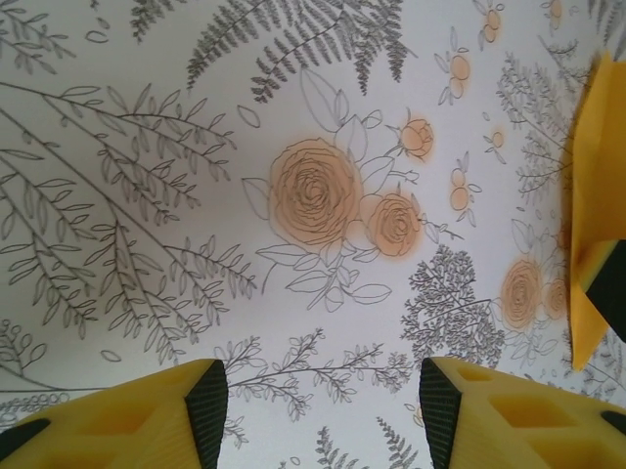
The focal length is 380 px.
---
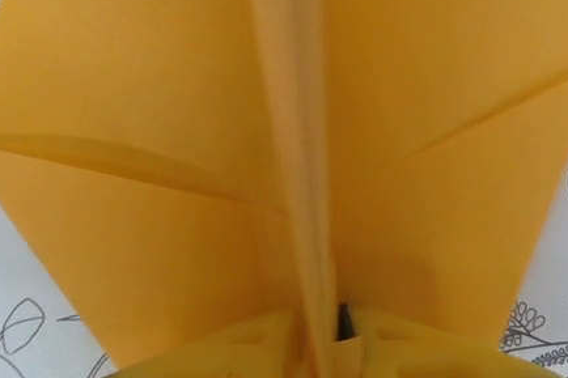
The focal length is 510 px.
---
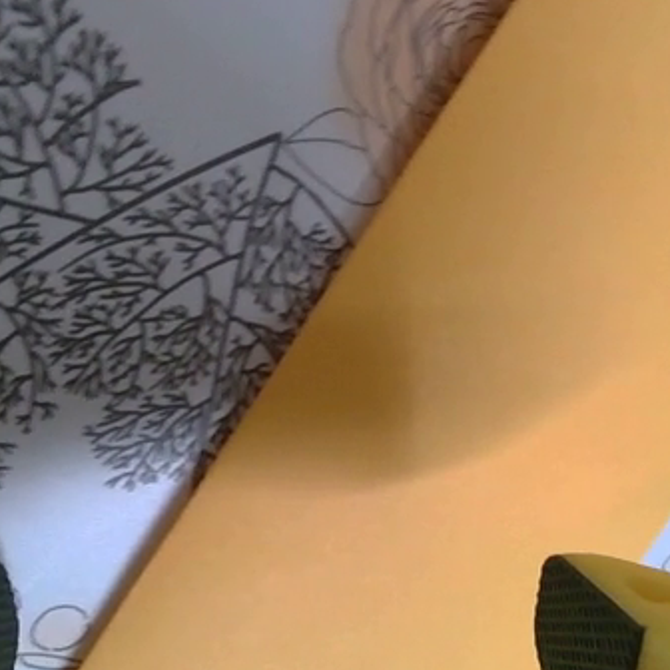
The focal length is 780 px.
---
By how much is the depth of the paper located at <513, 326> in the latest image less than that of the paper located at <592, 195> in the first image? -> 0.134m.
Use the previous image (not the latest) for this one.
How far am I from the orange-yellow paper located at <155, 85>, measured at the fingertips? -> Approx. 0.053m.
